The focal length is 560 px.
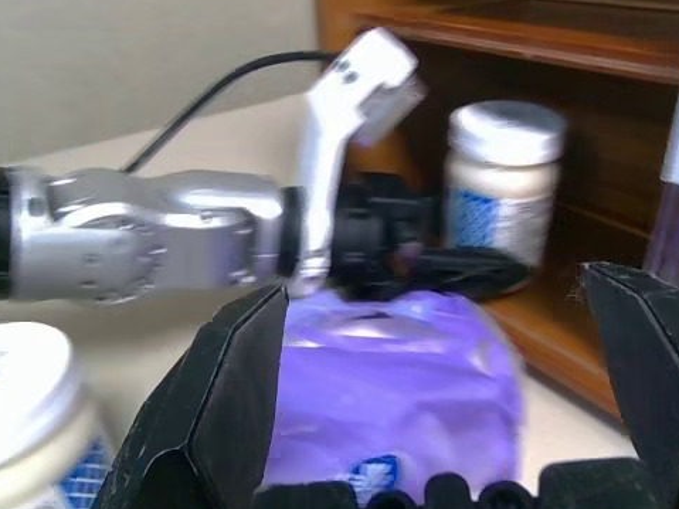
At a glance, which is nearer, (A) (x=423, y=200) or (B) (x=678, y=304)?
(B) (x=678, y=304)

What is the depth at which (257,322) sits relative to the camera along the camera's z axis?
0.10 metres

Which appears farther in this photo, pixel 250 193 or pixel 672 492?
pixel 250 193

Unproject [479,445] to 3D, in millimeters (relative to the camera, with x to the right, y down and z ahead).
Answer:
(43, 59, 169)

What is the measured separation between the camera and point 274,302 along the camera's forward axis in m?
0.11

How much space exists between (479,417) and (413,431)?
0.071ft

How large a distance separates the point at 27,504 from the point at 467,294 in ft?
0.61

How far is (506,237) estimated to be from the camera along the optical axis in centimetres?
25.7

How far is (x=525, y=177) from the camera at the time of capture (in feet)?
0.79

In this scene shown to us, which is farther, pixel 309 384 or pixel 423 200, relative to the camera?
pixel 423 200

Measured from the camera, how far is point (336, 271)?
0.25 meters

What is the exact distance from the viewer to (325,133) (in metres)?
0.23

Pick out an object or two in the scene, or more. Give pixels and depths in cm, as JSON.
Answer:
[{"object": "purple box", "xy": [401, 383], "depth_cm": 18.2}]

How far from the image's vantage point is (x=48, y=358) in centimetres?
18.3

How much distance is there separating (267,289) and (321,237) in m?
0.13

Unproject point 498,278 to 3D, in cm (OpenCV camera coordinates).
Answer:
(7.6, 1.1, 26.2)

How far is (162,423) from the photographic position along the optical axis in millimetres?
72

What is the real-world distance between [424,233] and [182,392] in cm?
18.7
